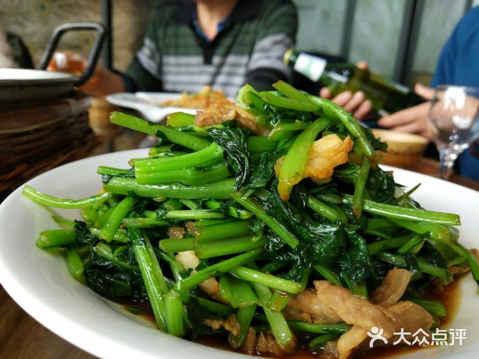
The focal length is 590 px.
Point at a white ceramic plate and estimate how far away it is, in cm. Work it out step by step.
Position in the image: (148, 104)
Opposite edges: (105, 98), (196, 111)
Size in pixels = sqrt((196 - 105)**2 + (111 - 98)**2) = 92 px
True size ~ 13.9 cm
Distance from the camera = focal length * true size / size in pixels = 590 * 13.9 / 92 = 89.1 cm
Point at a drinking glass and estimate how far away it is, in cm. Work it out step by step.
Position in the image: (453, 122)
Opposite edges: (445, 178), (458, 86)
Size in pixels = sqrt((458 - 445)**2 + (178 - 86)**2) = 93 px
True size ~ 11.6 cm
Distance from the camera = focal length * true size / size in pixels = 590 * 11.6 / 93 = 73.6 cm
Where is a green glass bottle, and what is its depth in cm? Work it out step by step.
Position in the image: (354, 81)
Opposite edges: (284, 55), (418, 103)
Size in pixels = sqrt((418 - 284)**2 + (103 - 55)**2) = 142 px
True size ~ 24.6 cm
Distance from the camera = focal length * true size / size in pixels = 590 * 24.6 / 142 = 102.2 cm
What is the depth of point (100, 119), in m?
0.922
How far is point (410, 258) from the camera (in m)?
0.484
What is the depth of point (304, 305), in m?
0.462
